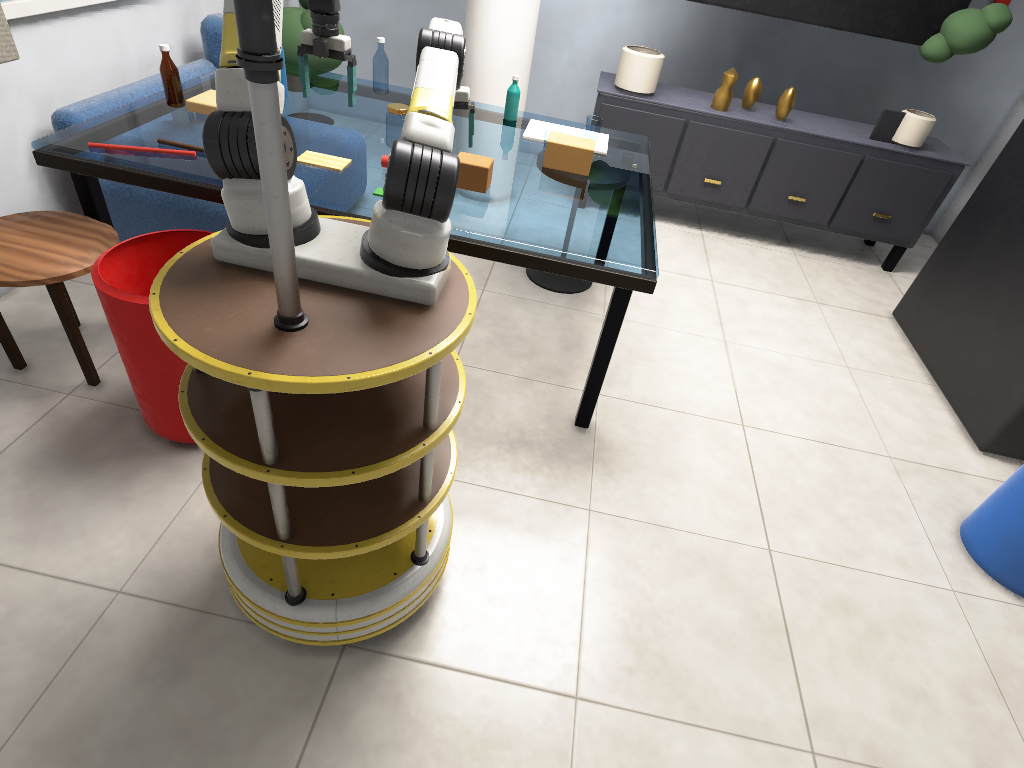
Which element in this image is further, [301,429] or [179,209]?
[179,209]

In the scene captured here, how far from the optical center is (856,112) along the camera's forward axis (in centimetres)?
391.7

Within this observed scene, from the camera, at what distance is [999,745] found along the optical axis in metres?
1.528

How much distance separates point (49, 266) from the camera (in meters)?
1.738

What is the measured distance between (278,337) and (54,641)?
1079 mm

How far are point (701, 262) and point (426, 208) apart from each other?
2.774 metres

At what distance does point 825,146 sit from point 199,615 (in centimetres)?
370.2

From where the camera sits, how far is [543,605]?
1642 millimetres

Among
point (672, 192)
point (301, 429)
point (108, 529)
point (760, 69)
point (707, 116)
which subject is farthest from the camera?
point (760, 69)

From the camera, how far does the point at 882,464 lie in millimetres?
2306

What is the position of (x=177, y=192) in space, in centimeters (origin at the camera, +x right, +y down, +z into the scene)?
(-103.0, -58.9, 179.4)

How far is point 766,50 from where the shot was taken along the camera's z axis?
12.399ft

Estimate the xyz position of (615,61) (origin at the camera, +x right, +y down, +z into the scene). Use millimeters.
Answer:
(702, -2188, 3955)

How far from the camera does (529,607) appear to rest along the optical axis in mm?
1631

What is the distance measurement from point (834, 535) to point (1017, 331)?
4.168ft

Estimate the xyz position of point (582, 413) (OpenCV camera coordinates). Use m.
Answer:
(0.262, 0.110, 2.165)

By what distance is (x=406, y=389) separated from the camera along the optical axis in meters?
1.242

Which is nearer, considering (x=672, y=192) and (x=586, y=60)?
(x=672, y=192)

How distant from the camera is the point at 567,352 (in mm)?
2569

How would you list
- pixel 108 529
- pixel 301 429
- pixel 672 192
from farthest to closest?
pixel 672 192 → pixel 108 529 → pixel 301 429

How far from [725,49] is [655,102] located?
98.2cm

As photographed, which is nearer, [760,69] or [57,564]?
[57,564]

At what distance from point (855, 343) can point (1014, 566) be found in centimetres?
137.1
